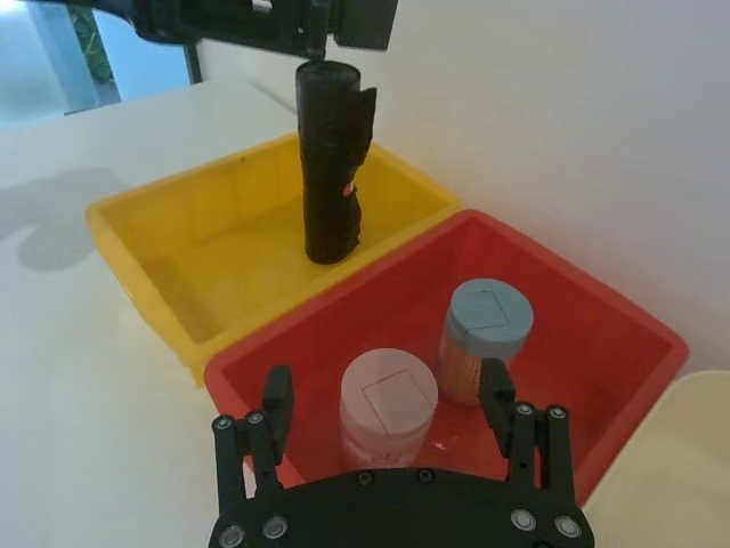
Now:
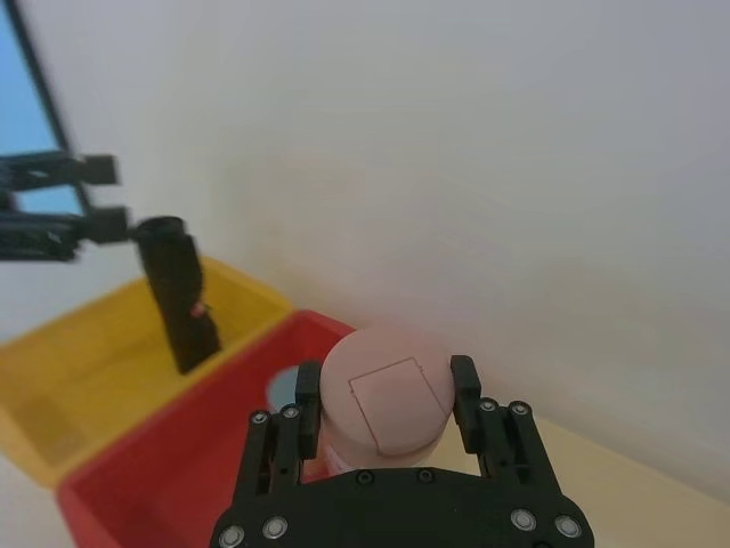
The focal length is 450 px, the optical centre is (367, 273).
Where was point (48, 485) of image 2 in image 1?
[191, 363]
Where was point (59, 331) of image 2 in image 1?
[186, 191]
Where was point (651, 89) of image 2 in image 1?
out of view
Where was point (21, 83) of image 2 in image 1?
out of view
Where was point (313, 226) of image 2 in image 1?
[481, 105]
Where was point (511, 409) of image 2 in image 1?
on the gripper
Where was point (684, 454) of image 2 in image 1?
out of view
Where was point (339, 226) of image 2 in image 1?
[521, 108]
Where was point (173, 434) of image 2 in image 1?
[323, 327]
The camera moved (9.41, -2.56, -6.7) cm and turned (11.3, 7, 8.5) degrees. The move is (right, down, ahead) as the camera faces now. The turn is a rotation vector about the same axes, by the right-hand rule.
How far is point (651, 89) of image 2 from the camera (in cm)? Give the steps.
In image 1: out of view, so can't triangulate
Estimated depth ≈ 23.8 cm
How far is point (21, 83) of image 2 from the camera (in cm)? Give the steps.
In image 1: out of view, so can't triangulate
Estimated depth ≈ 54.3 cm
